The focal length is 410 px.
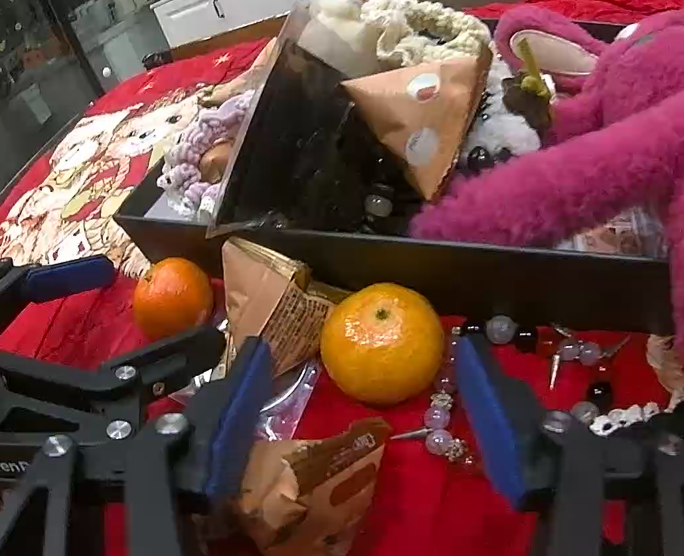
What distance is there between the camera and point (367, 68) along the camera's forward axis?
0.536ft

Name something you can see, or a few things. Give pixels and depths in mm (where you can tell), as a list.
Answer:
- black tray [511, 270]: 114 mm
- bead string [439, 432]
- pink plush [643, 110]

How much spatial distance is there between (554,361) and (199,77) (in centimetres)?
45.7

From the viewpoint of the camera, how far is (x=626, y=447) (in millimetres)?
65

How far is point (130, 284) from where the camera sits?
21.2 cm

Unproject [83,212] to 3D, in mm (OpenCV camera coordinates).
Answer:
(-216, -48, 288)

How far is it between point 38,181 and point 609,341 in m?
0.544

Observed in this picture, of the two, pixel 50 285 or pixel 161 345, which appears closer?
pixel 161 345

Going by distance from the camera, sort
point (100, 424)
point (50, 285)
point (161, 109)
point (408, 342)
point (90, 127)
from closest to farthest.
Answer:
point (100, 424)
point (408, 342)
point (50, 285)
point (161, 109)
point (90, 127)

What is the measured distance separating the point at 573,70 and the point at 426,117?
137 millimetres

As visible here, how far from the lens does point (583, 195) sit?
9.6cm

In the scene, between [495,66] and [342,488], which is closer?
[342,488]

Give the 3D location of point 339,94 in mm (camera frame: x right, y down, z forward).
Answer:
(-1, -71, 147)

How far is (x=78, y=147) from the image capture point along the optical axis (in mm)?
400

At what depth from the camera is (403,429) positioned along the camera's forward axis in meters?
0.126

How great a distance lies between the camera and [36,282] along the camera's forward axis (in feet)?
0.550

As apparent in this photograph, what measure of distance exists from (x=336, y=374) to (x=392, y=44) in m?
0.121

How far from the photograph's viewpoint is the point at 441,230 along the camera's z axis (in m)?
0.123
